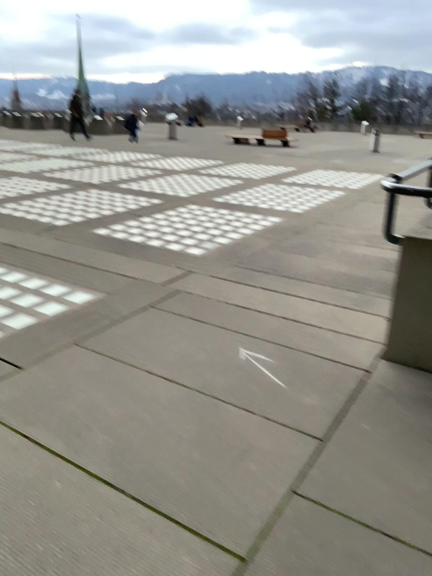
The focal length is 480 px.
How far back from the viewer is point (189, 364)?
2.82 m

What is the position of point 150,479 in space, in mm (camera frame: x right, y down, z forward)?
(-261, 801, 1948)

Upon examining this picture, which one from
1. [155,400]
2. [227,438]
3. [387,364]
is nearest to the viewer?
[227,438]

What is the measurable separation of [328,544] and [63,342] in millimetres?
1986

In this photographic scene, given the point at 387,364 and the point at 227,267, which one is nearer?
the point at 387,364

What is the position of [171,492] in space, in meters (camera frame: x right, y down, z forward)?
(-0.17, 0.82, 1.86)

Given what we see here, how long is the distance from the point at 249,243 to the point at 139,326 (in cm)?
201

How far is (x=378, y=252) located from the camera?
4820 millimetres

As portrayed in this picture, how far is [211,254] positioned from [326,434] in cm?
265

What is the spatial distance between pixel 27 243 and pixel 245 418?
314 centimetres

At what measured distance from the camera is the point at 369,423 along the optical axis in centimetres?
234

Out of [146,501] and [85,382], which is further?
[85,382]

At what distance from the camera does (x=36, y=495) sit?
5.98 feet

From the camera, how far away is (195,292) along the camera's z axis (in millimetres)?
3844

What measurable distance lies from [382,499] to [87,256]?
10.8ft

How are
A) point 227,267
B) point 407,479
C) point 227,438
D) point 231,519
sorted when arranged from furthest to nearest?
point 227,267
point 227,438
point 407,479
point 231,519

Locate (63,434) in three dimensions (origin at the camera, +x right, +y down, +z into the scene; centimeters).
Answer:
(-69, 70, 219)

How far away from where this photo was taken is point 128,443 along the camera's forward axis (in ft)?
7.08

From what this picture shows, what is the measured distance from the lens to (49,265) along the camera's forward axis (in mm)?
4184

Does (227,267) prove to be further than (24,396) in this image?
Yes

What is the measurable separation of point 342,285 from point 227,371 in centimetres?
170

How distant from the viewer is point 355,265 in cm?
447

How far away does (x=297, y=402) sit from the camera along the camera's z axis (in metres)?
2.47
